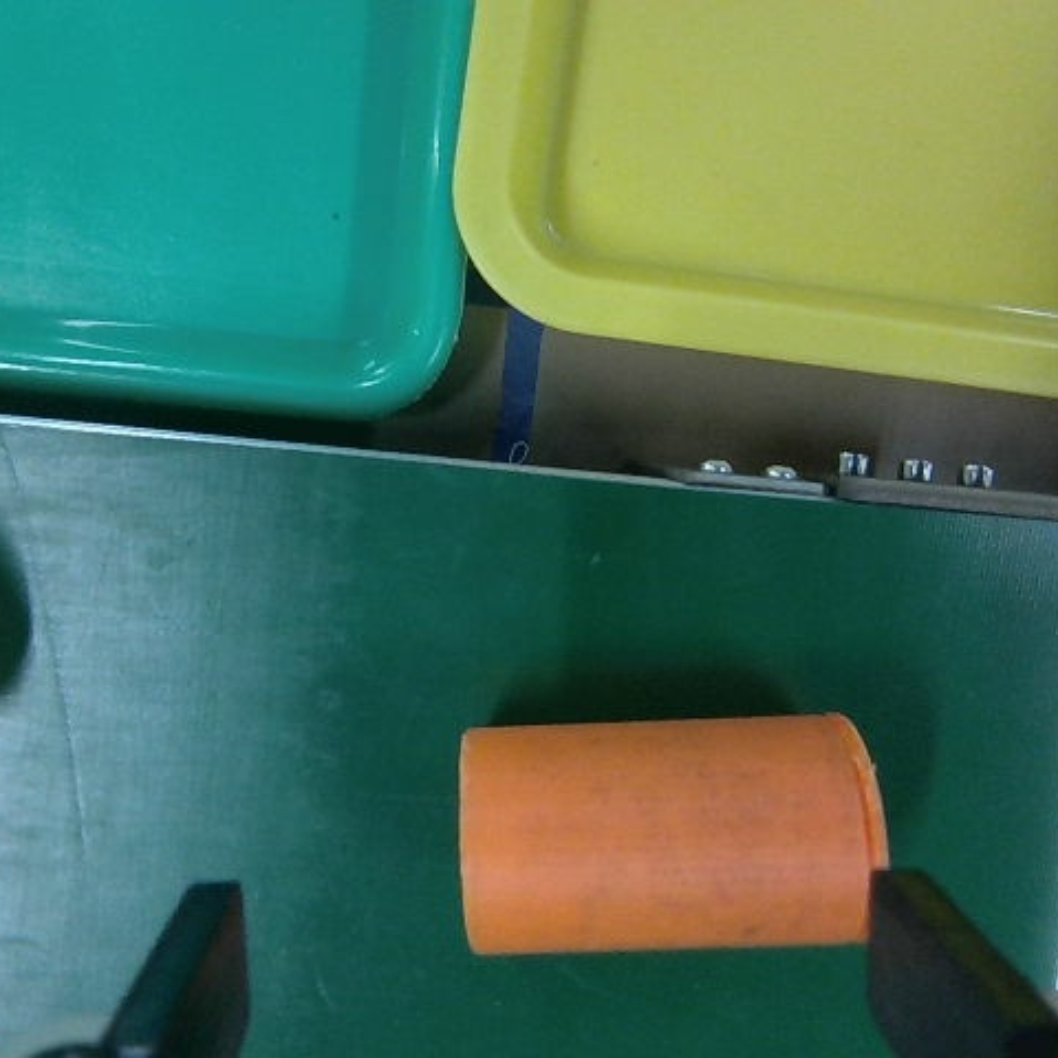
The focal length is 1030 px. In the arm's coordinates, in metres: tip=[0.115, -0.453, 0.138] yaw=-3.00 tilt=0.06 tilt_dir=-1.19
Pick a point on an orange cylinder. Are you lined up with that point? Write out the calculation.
Orange cylinder: at (673, 832)
Spot straight below the gripper: (538, 817)
Error right in the picture ≈ 0.026 m
Error up in the picture ≈ -0.003 m
Picture right, in the arm's axes = (cos(yaw), sin(yaw)) = (cos(-3.00), sin(-3.00)) = (-0.990, -0.141)
Picture up, in the arm's axes = (-sin(yaw), cos(yaw)) = (0.141, -0.990)
Move = error right × picture right + error up × picture up = 0.026 × (-0.990, -0.141) + (-0.003) × (0.141, -0.990) = (-0.026, -0.001) m
Goal = tip + move = (0.115, -0.453) + (-0.026, -0.001) = (0.089, -0.454) m
Distance to move = √((-0.026)² + (-0.001)²) = 0.026 m
Lined up (within 0.02 m)? 0.026 ≥ 0.02, so no
